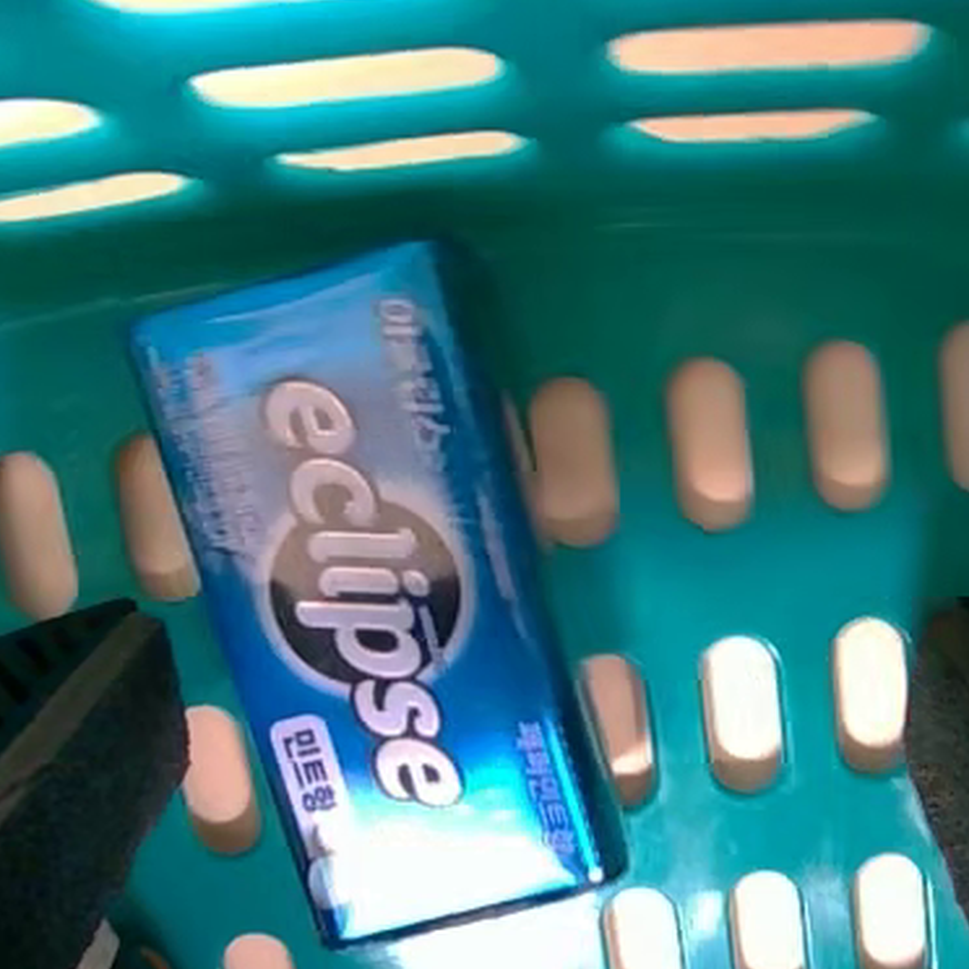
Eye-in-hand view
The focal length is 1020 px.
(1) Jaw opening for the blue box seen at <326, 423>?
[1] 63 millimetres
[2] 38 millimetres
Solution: 2
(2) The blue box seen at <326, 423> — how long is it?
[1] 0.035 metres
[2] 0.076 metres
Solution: 2
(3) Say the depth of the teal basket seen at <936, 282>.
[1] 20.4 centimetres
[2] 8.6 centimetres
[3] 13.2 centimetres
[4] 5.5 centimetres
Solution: 3
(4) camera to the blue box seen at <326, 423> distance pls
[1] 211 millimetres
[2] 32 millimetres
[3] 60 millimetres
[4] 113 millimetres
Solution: 4
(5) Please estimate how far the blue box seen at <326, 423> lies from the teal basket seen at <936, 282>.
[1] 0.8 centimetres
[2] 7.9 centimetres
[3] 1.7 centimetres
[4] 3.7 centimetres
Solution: 2
